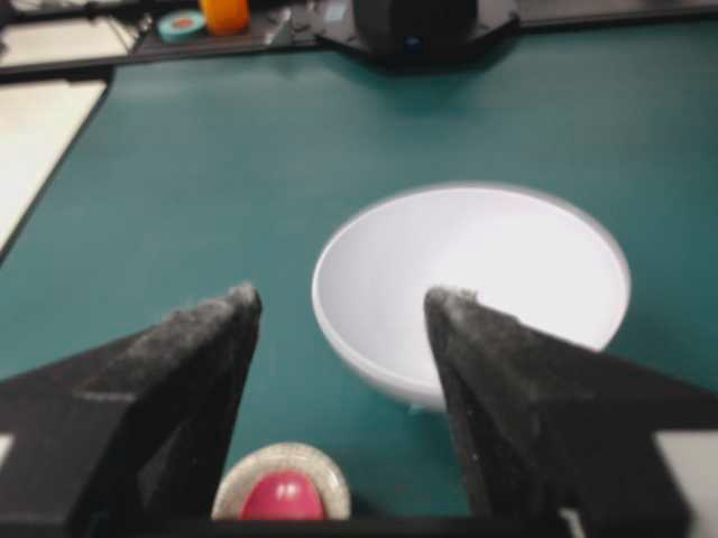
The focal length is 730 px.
<question>Checking: how far is pixel (434, 135) from my camera right now?
(1) 1.257 m (2) 0.600 m</question>
<answer>2</answer>
<question>Checking: how far is pixel (385, 68) from my camera right now?
(1) 1.348 m (2) 0.708 m (3) 2.567 m</question>
<answer>2</answer>
<question>Checking: how far is pixel (524, 259) from my camera right now?
(1) 0.288 m (2) 0.419 m</question>
<answer>2</answer>
<question>Checking: how far is pixel (448, 111) from my camera right now?
(1) 1.534 m (2) 0.403 m (3) 0.629 m (4) 0.982 m</question>
<answer>3</answer>
<question>Checking: how far is pixel (708, 179) from my camera right now?
(1) 0.262 m (2) 0.515 m (3) 1.013 m</question>
<answer>2</answer>
<question>Checking: how far is pixel (493, 122) from my camera right now?
(1) 1.266 m (2) 0.608 m</question>
<answer>2</answer>
